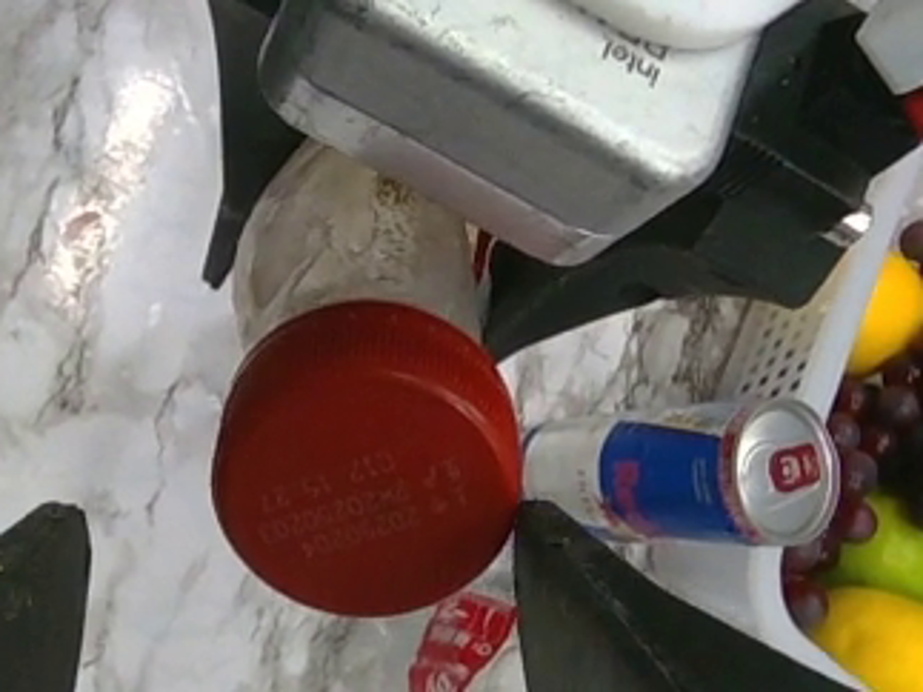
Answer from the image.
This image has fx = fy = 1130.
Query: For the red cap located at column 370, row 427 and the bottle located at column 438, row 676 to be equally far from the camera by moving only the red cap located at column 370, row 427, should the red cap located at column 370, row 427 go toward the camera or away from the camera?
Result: away from the camera
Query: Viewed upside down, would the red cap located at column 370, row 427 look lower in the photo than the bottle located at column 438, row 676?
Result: yes
